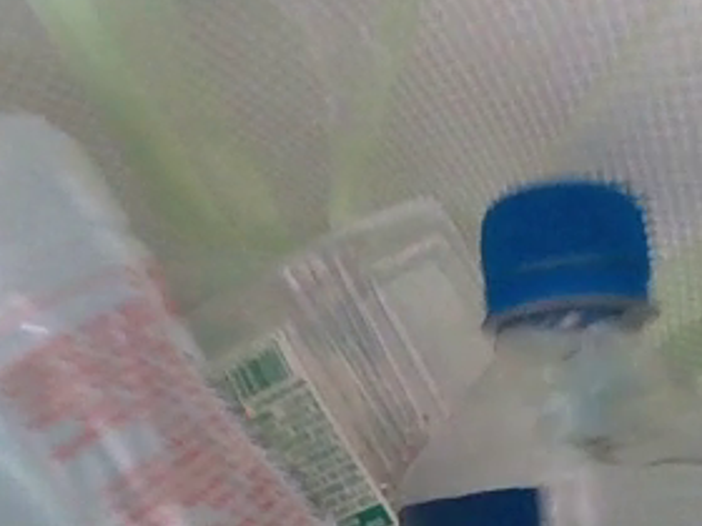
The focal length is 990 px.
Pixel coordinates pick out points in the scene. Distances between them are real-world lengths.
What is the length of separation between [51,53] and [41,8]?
0.45 inches

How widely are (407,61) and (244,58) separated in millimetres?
29

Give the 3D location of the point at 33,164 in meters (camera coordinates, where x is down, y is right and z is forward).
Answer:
(-0.015, -0.048, 0.160)

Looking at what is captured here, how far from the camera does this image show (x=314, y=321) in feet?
0.670

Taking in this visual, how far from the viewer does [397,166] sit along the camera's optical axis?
8.20 inches

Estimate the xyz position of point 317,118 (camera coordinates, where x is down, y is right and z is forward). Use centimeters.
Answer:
(-2.8, -0.6, 19.8)

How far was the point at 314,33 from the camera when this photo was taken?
17.4 cm

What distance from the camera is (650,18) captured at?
5.47 inches

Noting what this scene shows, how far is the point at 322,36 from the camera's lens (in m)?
0.175

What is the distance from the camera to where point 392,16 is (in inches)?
6.53

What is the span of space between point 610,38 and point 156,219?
0.385ft

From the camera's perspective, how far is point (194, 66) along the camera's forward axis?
0.181m

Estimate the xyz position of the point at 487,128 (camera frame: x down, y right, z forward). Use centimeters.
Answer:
(-2.5, 2.6, 18.5)

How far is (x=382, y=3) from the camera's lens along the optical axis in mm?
163

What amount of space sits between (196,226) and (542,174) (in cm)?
8.5

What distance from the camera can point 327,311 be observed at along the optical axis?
20.5cm
